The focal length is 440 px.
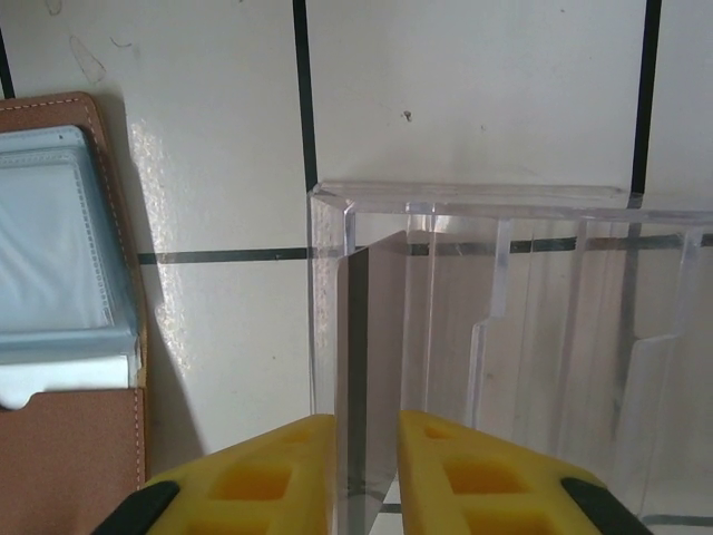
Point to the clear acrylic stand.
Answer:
[535, 323]

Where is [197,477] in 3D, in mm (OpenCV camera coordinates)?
(-24, 31, 65)

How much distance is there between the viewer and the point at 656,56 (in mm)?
124

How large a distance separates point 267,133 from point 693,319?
0.148 m

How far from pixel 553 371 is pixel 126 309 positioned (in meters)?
0.147

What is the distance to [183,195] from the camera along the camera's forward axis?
0.483 ft

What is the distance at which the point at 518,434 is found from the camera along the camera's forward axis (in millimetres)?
154

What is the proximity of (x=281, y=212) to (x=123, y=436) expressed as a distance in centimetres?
9.7

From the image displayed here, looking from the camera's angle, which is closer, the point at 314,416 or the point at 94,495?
the point at 314,416

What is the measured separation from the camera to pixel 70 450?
157mm

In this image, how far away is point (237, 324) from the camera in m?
0.156

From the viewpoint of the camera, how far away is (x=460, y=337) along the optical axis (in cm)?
14.8

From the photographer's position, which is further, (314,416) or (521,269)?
(521,269)

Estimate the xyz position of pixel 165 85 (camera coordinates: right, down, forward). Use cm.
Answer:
(-6.1, -6.0, 14.0)

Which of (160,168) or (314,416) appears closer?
(314,416)

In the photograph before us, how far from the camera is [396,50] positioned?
0.428 feet

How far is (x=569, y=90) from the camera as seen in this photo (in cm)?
12.8

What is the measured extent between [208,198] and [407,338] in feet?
0.266
